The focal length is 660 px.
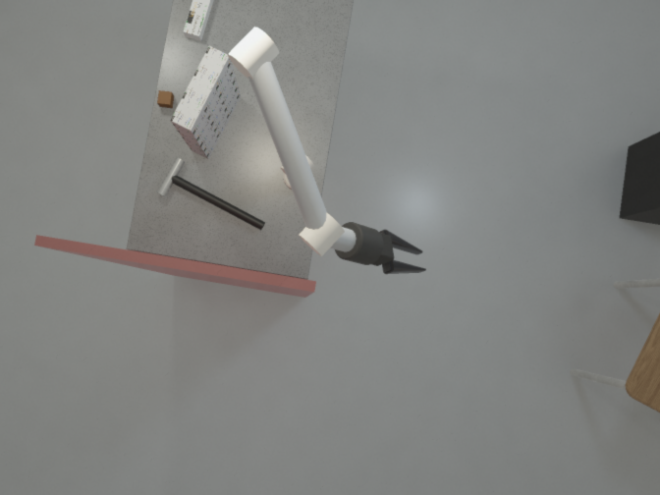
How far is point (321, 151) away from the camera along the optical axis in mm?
1814

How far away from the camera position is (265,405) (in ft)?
8.27

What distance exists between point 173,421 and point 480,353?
121.3cm

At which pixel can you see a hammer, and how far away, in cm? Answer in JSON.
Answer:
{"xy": [204, 194], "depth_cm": 176.3}

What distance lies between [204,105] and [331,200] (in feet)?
3.74

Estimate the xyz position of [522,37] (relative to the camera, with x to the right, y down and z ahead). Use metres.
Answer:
(0.772, -0.841, 2.691)

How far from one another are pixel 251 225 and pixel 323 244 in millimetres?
625

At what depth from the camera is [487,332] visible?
2.58m

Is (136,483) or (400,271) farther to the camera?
(136,483)

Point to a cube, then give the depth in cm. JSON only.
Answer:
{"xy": [165, 99], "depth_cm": 176.8}

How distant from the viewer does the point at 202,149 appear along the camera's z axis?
66.24 inches

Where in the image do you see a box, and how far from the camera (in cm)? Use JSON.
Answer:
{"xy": [207, 103], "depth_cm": 152.3}

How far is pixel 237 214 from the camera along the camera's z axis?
1764 millimetres

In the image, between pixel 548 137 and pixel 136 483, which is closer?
pixel 136 483

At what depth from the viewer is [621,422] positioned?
2.58 metres

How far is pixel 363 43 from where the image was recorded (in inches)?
104.65

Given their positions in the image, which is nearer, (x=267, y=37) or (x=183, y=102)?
(x=267, y=37)

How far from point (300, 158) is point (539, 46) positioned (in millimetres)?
1908

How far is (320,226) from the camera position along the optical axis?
1.18 metres

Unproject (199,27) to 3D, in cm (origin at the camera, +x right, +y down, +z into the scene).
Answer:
(-35.7, -60.3, 179.0)
